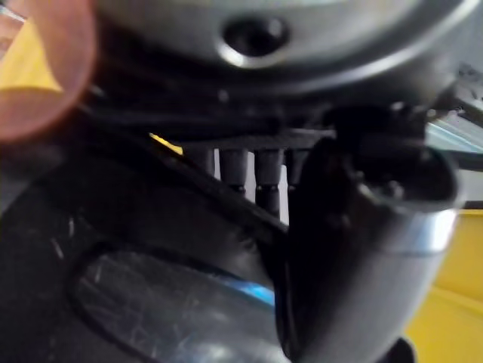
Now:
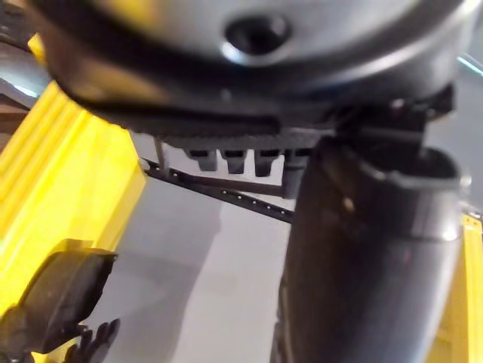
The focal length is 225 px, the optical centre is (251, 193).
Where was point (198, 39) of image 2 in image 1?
moved
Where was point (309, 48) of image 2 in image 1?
moved
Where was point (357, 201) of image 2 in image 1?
on the gripper
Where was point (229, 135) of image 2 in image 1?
on the gripper
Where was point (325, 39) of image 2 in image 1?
moved
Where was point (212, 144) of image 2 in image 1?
on the gripper
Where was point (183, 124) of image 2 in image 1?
on the gripper
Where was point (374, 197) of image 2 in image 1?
on the gripper
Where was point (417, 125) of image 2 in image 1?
on the gripper
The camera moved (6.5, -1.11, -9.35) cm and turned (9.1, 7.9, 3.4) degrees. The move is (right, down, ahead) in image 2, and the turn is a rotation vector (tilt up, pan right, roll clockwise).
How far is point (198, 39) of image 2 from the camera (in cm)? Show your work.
Same point in image 1: it moved, so can't triangulate
Estimated depth ≈ 4.6 cm
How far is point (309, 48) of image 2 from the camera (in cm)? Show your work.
Same point in image 1: it moved, so can't triangulate
Estimated depth ≈ 4.5 cm
